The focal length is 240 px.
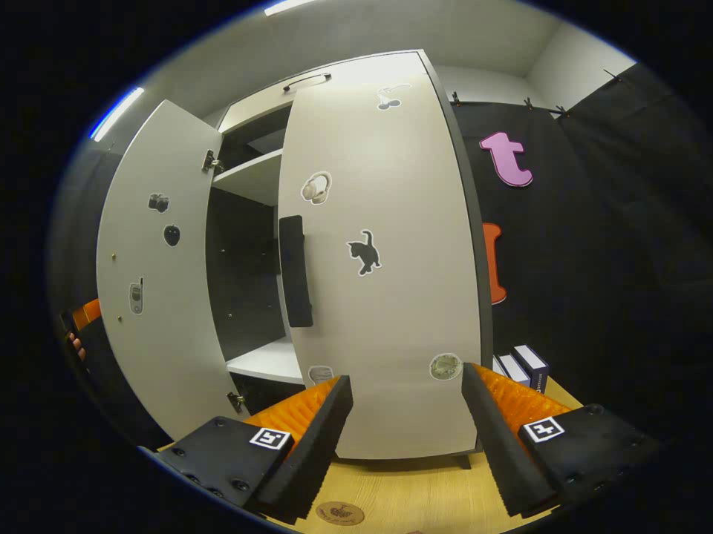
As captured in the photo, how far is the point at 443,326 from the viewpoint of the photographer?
26.2 cm

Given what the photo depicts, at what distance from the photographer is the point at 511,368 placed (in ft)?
1.243

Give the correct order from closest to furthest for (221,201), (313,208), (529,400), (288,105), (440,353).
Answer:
1. (529,400)
2. (440,353)
3. (313,208)
4. (288,105)
5. (221,201)

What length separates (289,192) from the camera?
1.032ft

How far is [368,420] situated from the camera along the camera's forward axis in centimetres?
28.5

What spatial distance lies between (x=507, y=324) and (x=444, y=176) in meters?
0.686

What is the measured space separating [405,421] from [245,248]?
0.590 meters

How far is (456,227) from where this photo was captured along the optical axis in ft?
0.855

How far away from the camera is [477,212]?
25.6cm

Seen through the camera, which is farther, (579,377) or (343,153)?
(579,377)

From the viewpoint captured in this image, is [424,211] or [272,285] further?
[272,285]

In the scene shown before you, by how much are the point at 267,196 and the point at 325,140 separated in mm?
391

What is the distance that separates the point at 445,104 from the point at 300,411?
0.434 meters

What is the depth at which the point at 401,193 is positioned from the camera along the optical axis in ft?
0.908

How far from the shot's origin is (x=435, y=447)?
0.259m

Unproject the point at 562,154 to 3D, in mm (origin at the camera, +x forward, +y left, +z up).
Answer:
(601, -828, 564)

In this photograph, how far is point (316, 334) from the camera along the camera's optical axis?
30.0cm

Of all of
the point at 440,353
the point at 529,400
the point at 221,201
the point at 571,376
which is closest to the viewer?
the point at 529,400

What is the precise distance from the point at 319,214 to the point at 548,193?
851 mm

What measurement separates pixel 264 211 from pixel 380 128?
521 millimetres

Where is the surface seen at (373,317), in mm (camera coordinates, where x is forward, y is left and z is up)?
(282, -20, -69)

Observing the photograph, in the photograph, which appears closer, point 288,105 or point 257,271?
point 288,105

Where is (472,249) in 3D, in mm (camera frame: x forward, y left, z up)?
(256, -136, 24)
